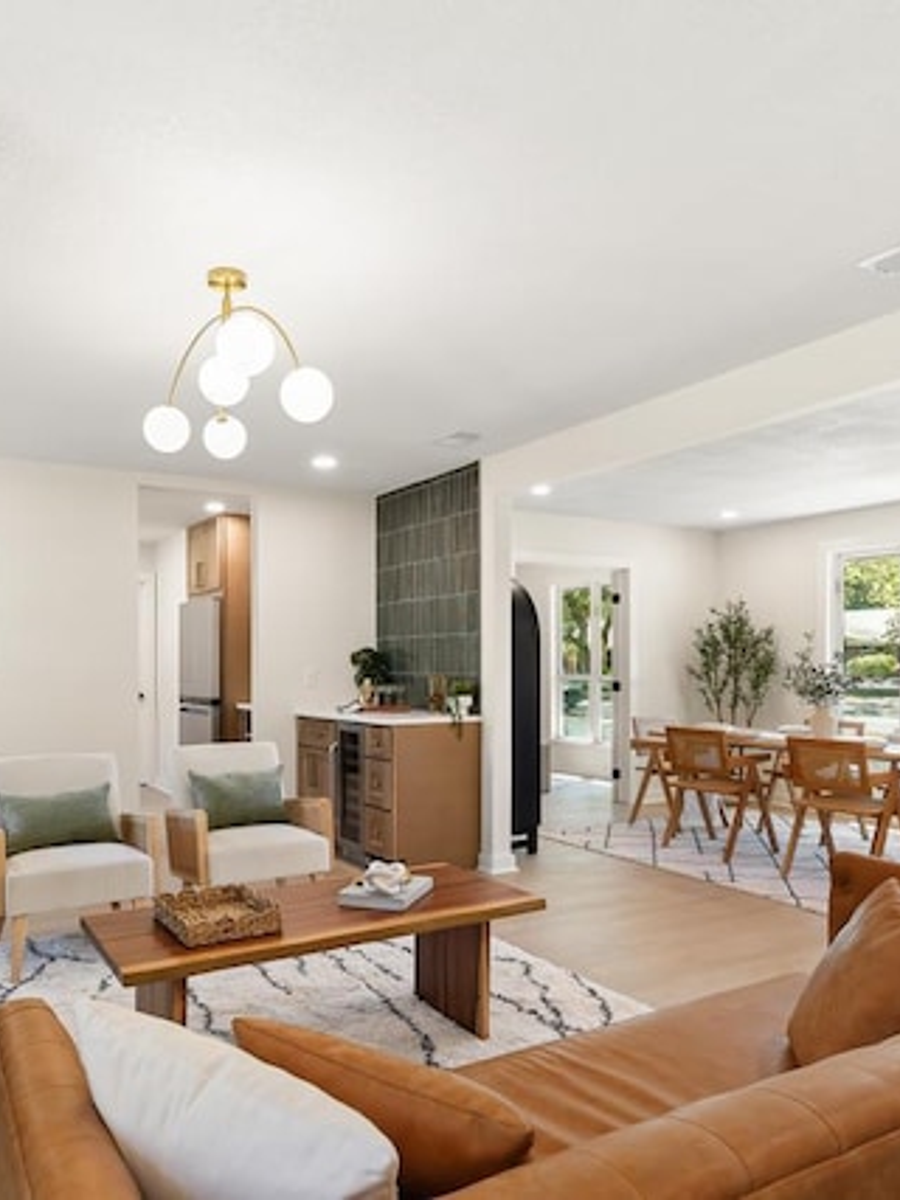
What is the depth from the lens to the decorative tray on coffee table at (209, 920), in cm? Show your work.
Opposite edges: (155, 922), (276, 903)
Real size across the view ≈ 35.3 cm
Size in pixels = √((276 − 155)² + (922 − 903)²) = 122 px
Focal length ≈ 930 px
Distance from the camera = focal length × real size ÷ size in pixels = 930 × 35.3 ÷ 122 = 269.1 cm
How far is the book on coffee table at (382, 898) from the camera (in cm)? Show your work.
Opposite edges: (337, 900), (433, 888)
Real size across the view ≈ 31.2 cm
Size in pixels = √((433 − 337)² + (900 − 888)²) = 97 px
Distance from the camera = focal length × real size ÷ size in pixels = 930 × 31.2 ÷ 97 = 299.1 cm
